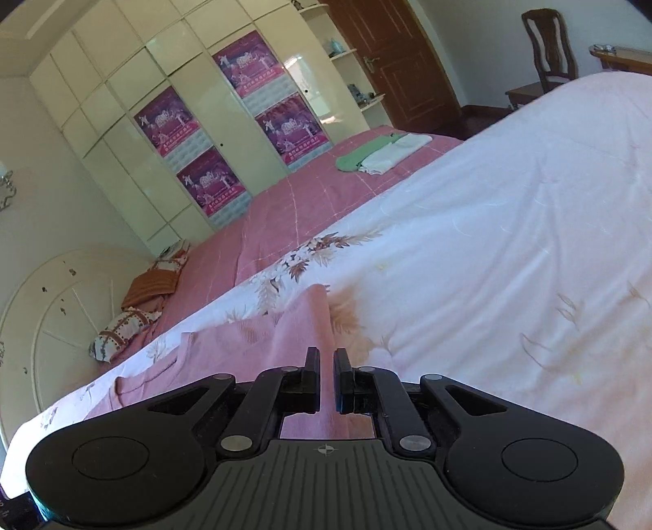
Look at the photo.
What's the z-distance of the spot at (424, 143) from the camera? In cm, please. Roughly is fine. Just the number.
105
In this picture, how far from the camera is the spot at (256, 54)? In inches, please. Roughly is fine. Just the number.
66
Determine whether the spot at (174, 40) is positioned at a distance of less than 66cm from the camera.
no
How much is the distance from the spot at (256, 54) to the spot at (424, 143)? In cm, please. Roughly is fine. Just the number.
153
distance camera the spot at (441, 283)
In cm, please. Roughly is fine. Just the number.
22
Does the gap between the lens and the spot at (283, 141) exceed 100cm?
yes
